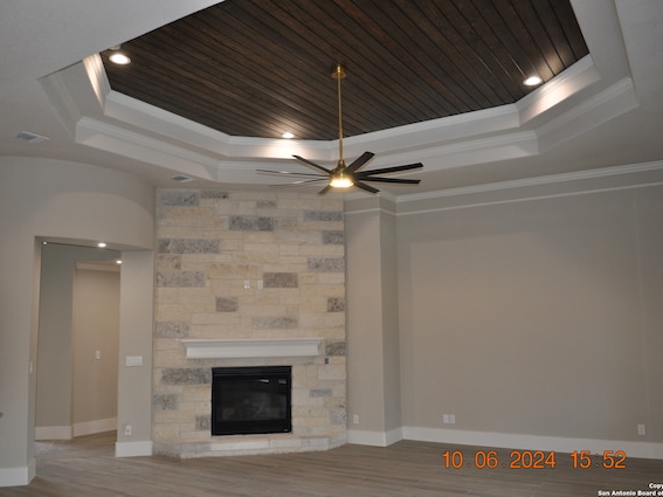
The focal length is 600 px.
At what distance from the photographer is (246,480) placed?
6048mm

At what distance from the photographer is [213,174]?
7.35 metres

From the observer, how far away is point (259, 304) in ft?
25.5

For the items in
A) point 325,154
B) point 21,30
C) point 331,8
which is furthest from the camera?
point 325,154

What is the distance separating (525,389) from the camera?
7320 mm

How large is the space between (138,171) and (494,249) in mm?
4474

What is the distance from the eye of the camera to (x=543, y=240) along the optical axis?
7405mm

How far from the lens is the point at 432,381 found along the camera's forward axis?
797 cm

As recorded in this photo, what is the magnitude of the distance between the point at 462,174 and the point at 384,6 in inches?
132

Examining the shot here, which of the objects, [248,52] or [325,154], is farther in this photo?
[325,154]

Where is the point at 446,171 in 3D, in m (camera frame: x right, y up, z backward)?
(1.35, 0.91, -7.12)

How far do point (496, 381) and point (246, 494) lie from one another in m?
3.52

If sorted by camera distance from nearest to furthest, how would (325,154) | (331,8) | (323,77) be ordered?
(331,8) → (323,77) → (325,154)

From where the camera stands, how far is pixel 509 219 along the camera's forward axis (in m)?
7.65

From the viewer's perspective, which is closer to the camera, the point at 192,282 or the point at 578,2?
the point at 578,2

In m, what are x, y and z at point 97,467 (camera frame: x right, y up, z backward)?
(-2.60, -2.43, -6.63)

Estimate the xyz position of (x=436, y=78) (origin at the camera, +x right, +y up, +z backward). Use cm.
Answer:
(97, 156, -554)

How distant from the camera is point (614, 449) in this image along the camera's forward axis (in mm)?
6724

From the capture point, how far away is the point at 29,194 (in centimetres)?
622

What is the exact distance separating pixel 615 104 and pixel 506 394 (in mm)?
3752

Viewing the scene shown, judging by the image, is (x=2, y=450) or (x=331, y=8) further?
(x=2, y=450)

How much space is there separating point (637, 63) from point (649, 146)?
2.25 m

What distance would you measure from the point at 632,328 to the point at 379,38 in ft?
14.5
